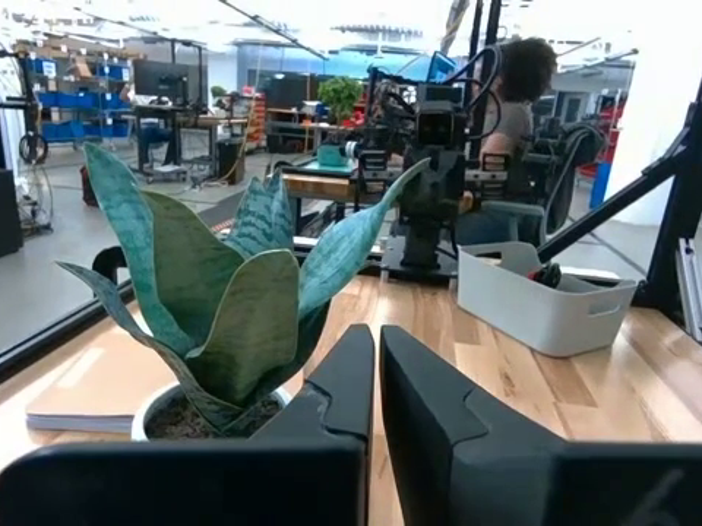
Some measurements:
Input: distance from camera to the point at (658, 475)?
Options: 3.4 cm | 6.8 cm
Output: 3.4 cm
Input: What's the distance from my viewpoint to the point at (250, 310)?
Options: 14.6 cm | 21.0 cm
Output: 21.0 cm
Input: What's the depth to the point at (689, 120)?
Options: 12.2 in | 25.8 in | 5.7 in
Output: 25.8 in
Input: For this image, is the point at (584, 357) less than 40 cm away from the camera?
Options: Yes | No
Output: No
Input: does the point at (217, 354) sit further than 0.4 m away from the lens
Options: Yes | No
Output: No
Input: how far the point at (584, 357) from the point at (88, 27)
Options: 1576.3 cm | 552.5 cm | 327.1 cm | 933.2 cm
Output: 552.5 cm
